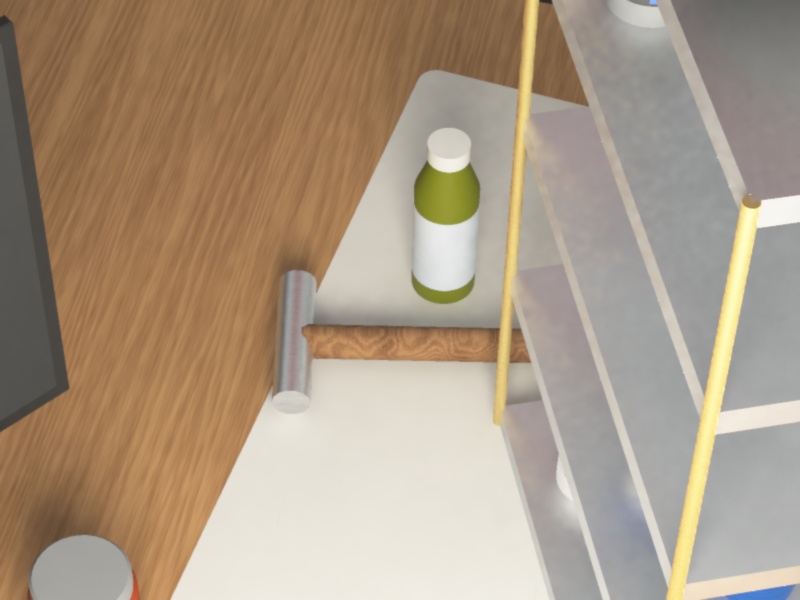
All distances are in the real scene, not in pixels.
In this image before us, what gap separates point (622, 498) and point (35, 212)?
384 millimetres

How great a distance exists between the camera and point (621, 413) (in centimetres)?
123.1

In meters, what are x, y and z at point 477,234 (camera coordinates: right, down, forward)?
(0.055, -0.047, 1.646)

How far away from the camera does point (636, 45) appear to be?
120.8cm

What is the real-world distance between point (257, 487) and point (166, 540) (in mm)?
73

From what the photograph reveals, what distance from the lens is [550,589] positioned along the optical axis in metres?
1.502

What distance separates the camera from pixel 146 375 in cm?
162.9

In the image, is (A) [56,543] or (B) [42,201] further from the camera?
(B) [42,201]

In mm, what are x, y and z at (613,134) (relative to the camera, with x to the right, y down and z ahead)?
(108, -84, 1166)

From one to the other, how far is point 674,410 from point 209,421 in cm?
46.5

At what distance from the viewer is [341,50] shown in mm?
1845

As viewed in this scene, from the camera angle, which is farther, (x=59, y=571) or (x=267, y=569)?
(x=267, y=569)

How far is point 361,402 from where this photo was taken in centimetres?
161.5

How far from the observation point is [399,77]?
71.90 inches

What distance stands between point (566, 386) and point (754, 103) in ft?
1.534

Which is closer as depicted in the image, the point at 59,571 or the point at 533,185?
the point at 59,571

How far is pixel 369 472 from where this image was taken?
1.576m

